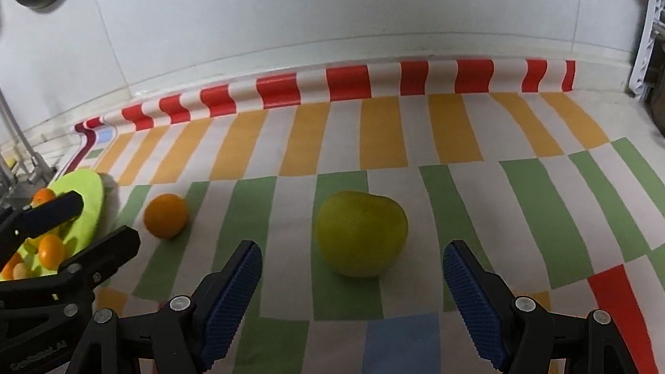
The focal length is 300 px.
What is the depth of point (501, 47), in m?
0.285
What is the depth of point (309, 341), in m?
0.136
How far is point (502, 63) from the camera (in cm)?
27.8
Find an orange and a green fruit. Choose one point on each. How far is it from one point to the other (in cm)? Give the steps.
Orange: pixel (165, 216), depth ≈ 18.2 cm
Green fruit: pixel (362, 229), depth ≈ 14.0 cm
Offset across the image ≈ 14.1 cm
Depth offset = 18.2 - 14.0 = 4.2 cm
Straight-line distance = √(offset across the image² + depth offset²) = √(14.1² + 4.2²) = 14.7 cm
